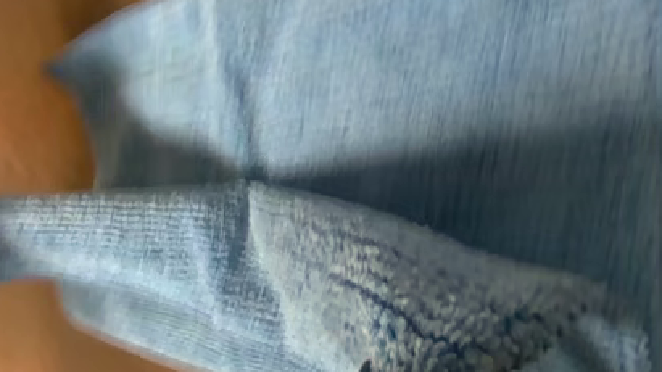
Give me the range from the camera to the point at (653, 7). Answer in centimetres. Roughly is fine. Leave out the unit.
Answer:
10
In this picture, how far from the camera is the point at (395, 242)? Answer in centimetres. Roughly is fine. Leave out the unit.
Answer:
13
The point at (23, 319) is how far from the point at (403, 239)? Answer in centimetres. Roughly is fine. Leave out the unit.
Answer:
42
How far from the camera would you say the point at (78, 26) is? Answer in centimetres. Roughly is fine. Leave out the unit.
Answer:
32
